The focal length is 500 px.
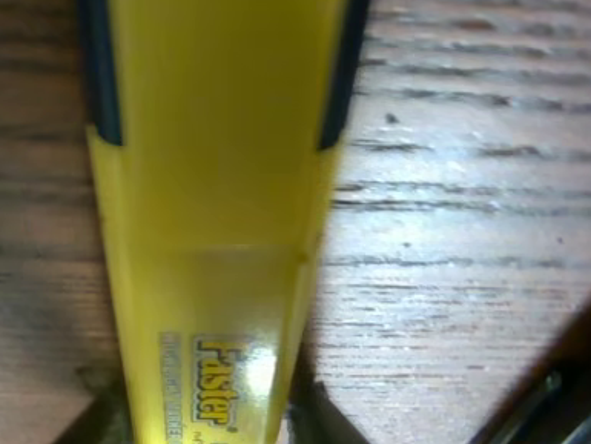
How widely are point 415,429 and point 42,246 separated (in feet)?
0.284

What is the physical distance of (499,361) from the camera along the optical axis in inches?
3.83

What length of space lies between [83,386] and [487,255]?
0.073m

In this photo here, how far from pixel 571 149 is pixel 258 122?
0.043m

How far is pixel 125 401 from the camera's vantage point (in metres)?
0.082

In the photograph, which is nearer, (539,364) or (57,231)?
(57,231)

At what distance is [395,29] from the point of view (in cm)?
5.3

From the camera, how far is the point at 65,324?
0.077 metres

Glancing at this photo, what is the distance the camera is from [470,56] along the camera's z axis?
5.6cm

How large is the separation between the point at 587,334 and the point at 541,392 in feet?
0.049

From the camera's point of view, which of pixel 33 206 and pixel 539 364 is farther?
pixel 539 364

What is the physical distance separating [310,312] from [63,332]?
4.1 centimetres

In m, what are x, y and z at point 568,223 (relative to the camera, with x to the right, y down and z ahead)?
(0.037, 0.000, 0.075)

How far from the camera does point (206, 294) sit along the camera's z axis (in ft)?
0.189

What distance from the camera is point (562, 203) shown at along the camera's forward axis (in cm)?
7.3

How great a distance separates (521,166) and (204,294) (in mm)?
43

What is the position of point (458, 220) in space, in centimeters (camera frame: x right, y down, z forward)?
(2.2, 0.0, 7.2)

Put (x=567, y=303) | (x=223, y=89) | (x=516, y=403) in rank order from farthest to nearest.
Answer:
(x=516, y=403) → (x=567, y=303) → (x=223, y=89)

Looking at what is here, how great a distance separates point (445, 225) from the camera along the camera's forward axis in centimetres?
7.3

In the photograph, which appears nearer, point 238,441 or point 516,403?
point 238,441

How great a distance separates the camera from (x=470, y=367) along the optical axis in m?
0.098

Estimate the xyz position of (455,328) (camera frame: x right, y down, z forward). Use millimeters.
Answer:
(26, 18, 89)

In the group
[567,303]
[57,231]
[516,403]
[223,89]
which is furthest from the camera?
[516,403]
